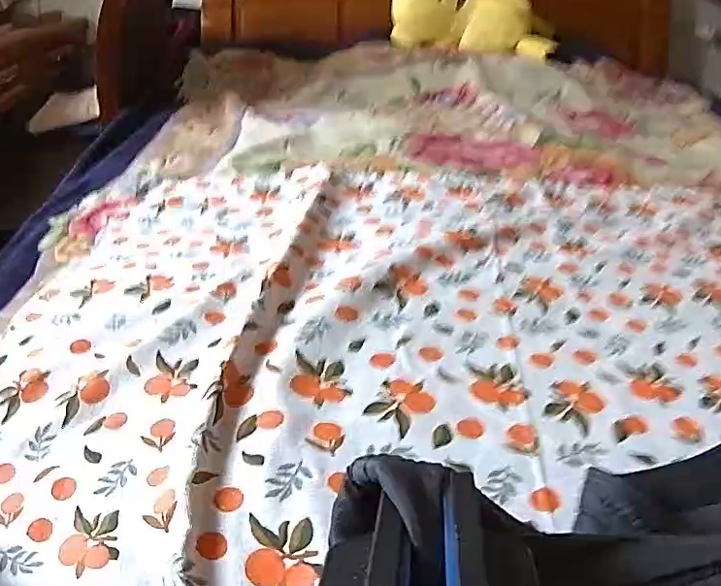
point (283, 88) distance from viewpoint (cm) = 129.1
camera distance point (608, 50) minus point (602, 446) (cm) = 123.4
point (456, 35)/point (135, 257) closer to camera = point (135, 257)
depth of point (167, 147) (cm) = 95.9
